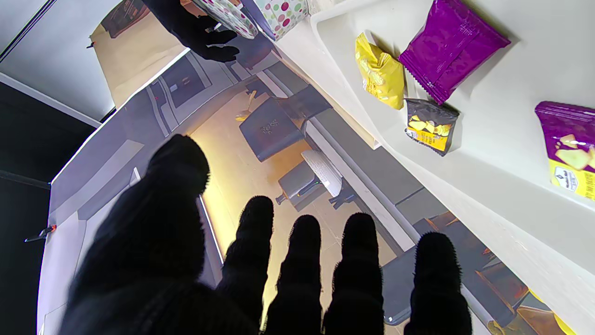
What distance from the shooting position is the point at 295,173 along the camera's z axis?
24.96 inches

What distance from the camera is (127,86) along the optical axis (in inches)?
80.61

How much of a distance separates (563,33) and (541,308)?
46.2cm

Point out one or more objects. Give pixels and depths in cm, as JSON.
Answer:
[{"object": "cream tray", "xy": [469, 140], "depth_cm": 25.8}]

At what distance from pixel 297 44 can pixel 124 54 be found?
7.654 ft

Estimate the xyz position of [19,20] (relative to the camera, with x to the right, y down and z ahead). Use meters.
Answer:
(-2.082, -1.176, 1.914)

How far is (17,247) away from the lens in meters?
1.736

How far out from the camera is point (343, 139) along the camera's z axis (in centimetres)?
62.1

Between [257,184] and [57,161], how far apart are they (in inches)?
96.31

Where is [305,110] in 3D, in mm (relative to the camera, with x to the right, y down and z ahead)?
(50, -169, 701)

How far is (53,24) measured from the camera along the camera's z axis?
202.0 cm

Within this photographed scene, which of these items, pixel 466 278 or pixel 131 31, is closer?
pixel 466 278

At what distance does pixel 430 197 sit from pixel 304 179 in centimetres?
27.1

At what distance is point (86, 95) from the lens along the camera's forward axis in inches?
94.39

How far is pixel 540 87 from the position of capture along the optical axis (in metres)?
0.155

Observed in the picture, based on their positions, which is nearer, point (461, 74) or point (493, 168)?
point (461, 74)

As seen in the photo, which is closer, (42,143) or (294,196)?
(294,196)

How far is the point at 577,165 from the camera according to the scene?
15.4cm
